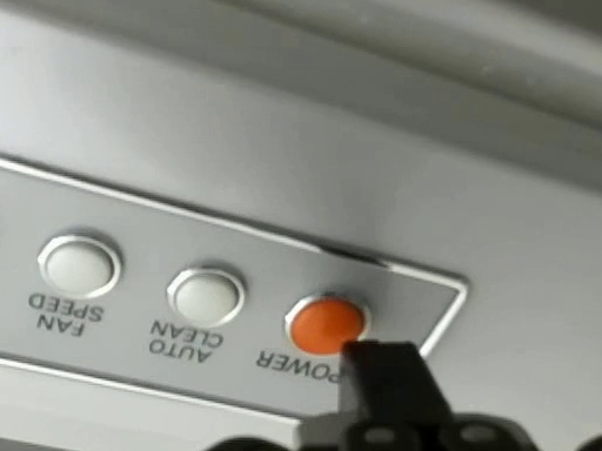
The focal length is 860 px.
Could you tell me the width of the orange power button?
~0.7 inches

